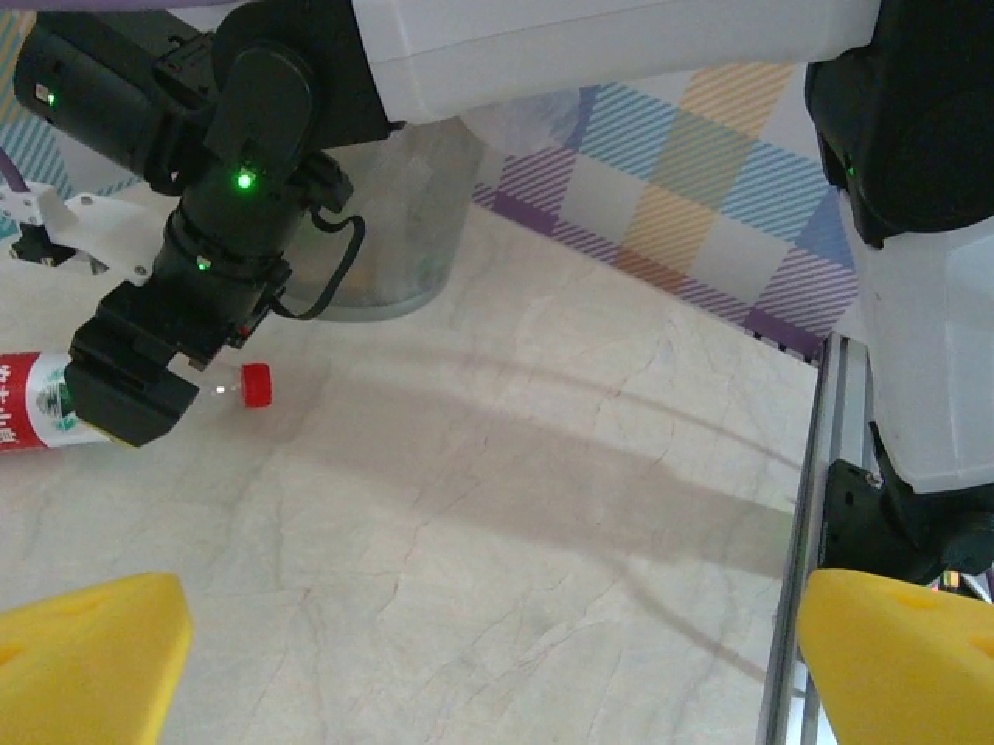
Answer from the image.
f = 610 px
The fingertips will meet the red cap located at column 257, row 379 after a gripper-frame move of 0.171 meters to the left, 0.128 meters down and 0.335 meters forward.
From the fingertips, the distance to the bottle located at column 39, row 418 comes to 0.384 meters.
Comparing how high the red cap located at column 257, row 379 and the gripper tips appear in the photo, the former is higher.
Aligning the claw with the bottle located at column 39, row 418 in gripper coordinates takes 0.271 meters to the left and 0.111 meters down.
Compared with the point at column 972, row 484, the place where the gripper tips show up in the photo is lower.
